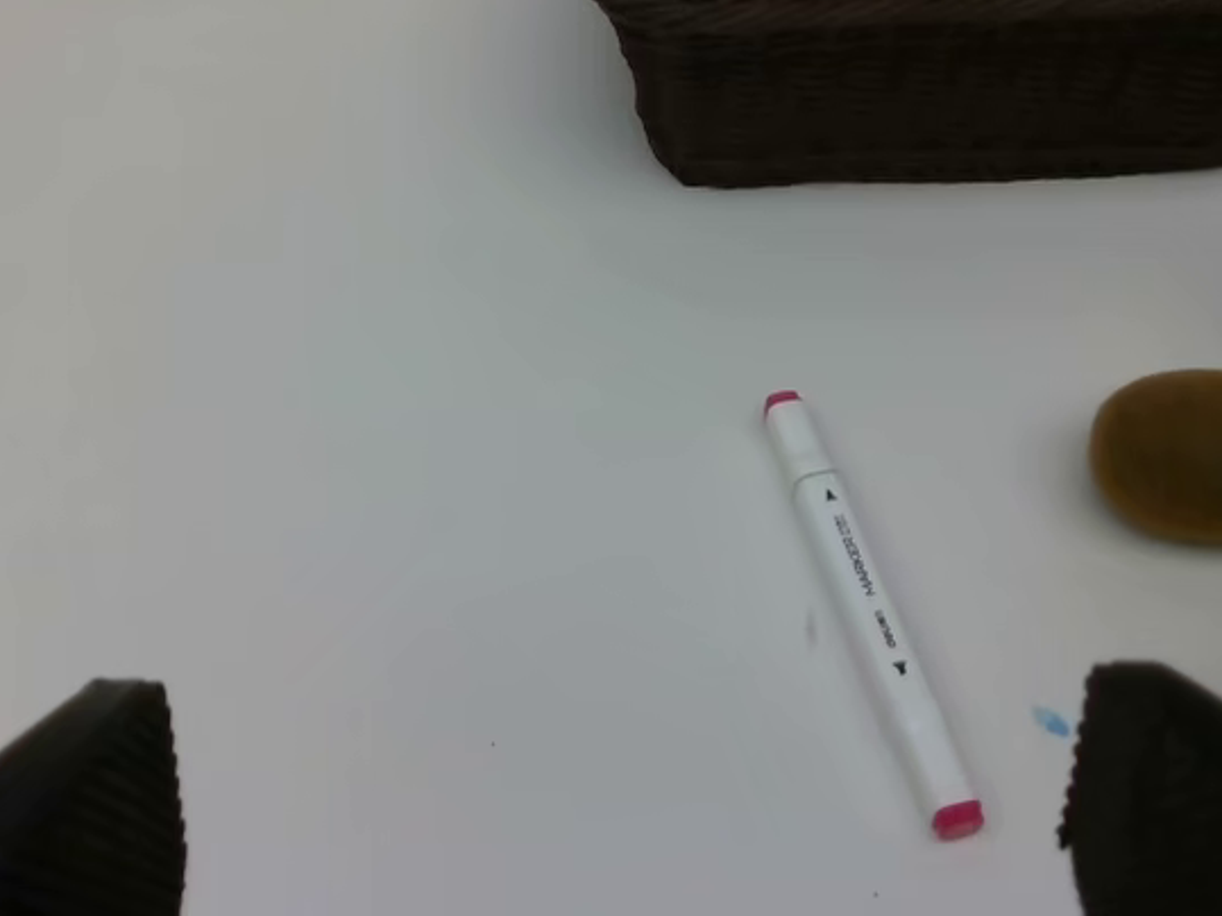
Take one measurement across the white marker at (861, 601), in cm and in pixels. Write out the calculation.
Real size ≈ 15.4 cm
Endpoints: (772, 395), (964, 838)
Size in the image = sqrt((964 - 772)^2 + (838 - 395)^2) = 483 px
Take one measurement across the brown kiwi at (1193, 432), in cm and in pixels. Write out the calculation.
Real size ≈ 5.8 cm
Endpoints: (1193, 370), (1193, 545)
Size in the image = 545 - 370 = 175 px
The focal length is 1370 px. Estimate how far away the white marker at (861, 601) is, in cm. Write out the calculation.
Distance from the camera = focal length * real size / size in the image = 1370 * 15.4 / 483 = 43.7 cm
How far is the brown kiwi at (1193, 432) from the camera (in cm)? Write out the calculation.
Distance from the camera = focal length * real size / size in the image = 1370 * 5.8 / 175 = 45.4 cm
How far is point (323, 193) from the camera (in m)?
0.554
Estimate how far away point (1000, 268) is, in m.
0.522
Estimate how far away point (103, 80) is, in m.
0.604
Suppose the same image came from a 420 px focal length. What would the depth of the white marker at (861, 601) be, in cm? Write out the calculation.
Distance from the camera = focal length * real size / size in the image = 420 * 15.4 / 483 = 13.4 cm
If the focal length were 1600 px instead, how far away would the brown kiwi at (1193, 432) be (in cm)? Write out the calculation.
Distance from the camera = focal length * real size / size in the image = 1600 * 5.8 / 175 = 53.0 cm
